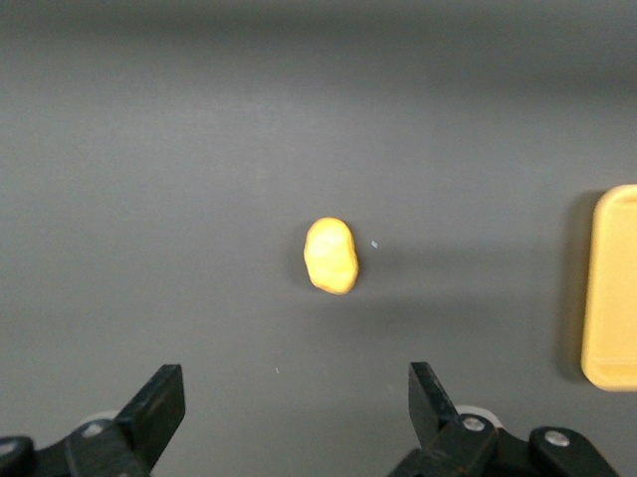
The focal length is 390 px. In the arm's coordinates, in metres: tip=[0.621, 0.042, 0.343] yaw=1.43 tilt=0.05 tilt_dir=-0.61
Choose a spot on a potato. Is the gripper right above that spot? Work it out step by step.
Potato: at (329, 255)
Spot straight below the gripper: (319, 261)
Error right in the picture ≈ 0.012 m
Error up in the picture ≈ 0.007 m
Picture right, in the arm's axes = (cos(yaw), sin(yaw)) = (cos(1.43), sin(1.43)) = (0.140, 0.990)
Picture up, in the arm's axes = (-sin(yaw), cos(yaw)) = (-0.990, 0.140)
Move = error right × picture right + error up × picture up = 0.012 × (0.140, 0.990) + 0.007 × (-0.990, 0.140) = (-0.005, 0.013) m
Goal = tip + move = (0.621, 0.042) + (-0.005, 0.013) = (0.616, 0.055) m
Length of the move = √((-0.005)² + 0.013²) = 0.014 m
Lined up (within 0.02 m)? 0.014 < 0.02, so yes
